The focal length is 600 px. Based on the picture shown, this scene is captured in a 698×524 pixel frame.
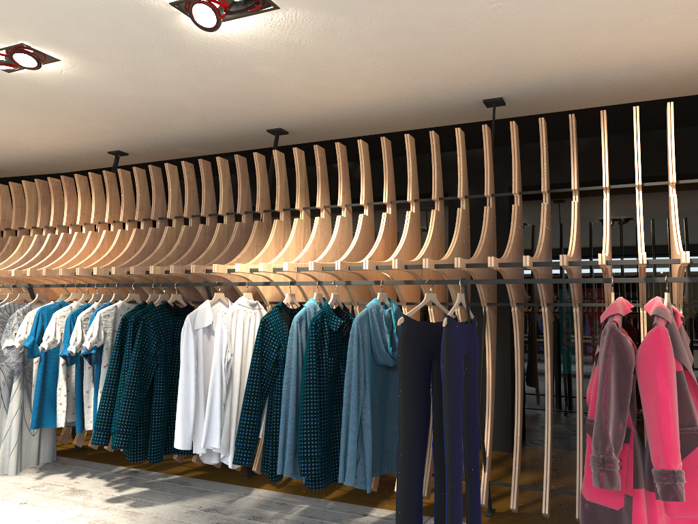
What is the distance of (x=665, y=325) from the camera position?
282cm

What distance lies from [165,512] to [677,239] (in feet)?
11.2

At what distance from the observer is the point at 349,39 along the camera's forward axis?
3.42m

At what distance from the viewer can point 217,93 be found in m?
4.29

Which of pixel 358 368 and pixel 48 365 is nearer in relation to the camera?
pixel 358 368

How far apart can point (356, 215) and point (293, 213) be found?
852 millimetres

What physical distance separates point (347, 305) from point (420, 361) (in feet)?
4.18

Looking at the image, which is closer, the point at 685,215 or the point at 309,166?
the point at 685,215

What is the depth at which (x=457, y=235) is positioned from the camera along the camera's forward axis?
13.1 feet

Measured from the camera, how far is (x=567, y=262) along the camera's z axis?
312cm

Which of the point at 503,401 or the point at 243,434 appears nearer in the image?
the point at 243,434

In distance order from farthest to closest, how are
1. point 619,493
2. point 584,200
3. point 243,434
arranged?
point 584,200 > point 243,434 > point 619,493

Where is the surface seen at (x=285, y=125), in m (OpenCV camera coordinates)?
(-0.53, -1.04, 5.00)

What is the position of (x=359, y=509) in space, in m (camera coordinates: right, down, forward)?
(0.07, 1.64, 3.86)

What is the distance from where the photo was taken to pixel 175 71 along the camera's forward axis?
3906mm

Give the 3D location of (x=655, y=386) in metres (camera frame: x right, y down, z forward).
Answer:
(1.35, 0.60, 2.67)

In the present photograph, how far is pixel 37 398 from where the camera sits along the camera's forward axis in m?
4.36

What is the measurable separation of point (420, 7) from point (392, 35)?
0.33 m

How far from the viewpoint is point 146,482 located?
14.4 feet

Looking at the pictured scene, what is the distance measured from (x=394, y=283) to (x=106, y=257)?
9.55 ft

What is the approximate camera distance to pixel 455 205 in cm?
608

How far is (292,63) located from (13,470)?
3.61 m

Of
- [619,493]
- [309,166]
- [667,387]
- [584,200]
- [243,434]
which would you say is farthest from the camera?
[309,166]
